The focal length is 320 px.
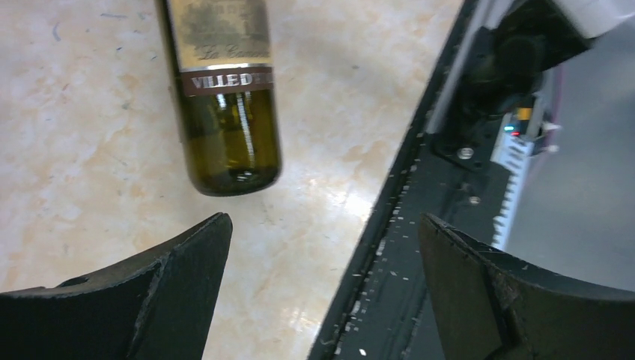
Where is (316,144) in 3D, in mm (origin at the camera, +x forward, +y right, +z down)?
(342, -7, -38)

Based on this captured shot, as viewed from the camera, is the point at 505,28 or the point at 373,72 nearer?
the point at 505,28

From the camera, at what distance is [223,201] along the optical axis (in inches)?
12.16

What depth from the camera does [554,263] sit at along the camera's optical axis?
359mm

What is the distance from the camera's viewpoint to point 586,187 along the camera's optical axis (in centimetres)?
39.4

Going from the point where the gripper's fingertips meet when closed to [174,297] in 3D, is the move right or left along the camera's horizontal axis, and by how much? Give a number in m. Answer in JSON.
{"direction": "left", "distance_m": 0.043}

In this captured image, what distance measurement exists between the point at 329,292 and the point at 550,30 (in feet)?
0.966

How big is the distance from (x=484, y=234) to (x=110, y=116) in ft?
1.310

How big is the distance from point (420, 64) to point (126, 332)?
404 mm

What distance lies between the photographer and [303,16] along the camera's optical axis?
37.9cm

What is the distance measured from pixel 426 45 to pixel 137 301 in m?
0.422

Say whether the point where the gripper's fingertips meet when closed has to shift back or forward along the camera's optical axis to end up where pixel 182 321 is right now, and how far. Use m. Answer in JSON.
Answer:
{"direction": "back", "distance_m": 0.050}

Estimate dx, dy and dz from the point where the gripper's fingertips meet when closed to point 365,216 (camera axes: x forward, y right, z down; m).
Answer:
(0.185, 0.044, 0.018)

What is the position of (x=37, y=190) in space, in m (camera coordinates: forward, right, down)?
(0.279, -0.249, 0.009)

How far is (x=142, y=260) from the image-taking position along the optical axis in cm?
9.0

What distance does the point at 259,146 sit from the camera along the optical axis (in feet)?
0.725

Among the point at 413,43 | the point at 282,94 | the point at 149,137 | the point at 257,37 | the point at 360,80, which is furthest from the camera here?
the point at 413,43

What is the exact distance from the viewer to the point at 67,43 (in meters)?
0.317

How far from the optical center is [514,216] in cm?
36.4

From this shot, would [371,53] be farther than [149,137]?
Yes

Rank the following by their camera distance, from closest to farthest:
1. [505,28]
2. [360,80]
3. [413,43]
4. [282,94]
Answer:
[505,28] → [282,94] → [360,80] → [413,43]

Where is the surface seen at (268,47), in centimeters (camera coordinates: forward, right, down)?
(22.3, -3.8, -9.1)

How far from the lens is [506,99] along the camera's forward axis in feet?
1.102

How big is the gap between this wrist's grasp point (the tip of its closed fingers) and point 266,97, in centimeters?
11.1

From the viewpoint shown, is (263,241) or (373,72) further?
(373,72)

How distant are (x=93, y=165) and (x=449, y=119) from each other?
14.64 inches

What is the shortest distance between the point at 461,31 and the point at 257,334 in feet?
1.424
